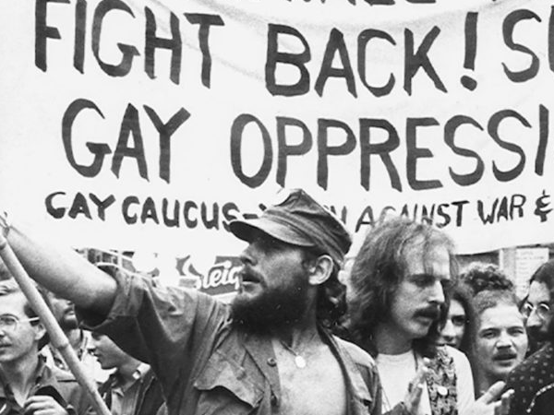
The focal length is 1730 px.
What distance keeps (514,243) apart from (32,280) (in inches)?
101

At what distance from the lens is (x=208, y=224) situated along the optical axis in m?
6.37

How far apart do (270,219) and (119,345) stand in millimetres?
573

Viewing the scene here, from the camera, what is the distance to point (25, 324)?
20.5 ft

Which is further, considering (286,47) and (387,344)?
(286,47)

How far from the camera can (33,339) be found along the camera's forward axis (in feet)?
20.6

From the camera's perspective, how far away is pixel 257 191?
6531mm

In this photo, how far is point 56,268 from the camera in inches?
169

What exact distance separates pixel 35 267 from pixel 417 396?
1.19 m

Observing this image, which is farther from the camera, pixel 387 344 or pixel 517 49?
pixel 517 49

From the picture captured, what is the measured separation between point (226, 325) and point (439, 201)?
7.28 ft

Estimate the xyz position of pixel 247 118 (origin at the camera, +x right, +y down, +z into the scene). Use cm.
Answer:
(-11, -34, 659)

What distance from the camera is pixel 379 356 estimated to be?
5.67 m

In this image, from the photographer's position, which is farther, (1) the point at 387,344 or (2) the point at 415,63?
(2) the point at 415,63

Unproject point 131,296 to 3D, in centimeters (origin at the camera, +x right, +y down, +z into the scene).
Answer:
(-37, 23, 445)

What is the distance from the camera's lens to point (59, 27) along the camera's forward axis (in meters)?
6.28

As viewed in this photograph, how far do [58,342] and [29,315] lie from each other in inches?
64.4

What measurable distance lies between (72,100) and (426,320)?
5.16ft

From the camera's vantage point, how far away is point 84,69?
6.30 meters

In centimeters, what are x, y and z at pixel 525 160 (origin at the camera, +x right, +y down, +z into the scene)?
(99, -19, 686)

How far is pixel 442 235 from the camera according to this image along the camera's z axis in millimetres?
5748
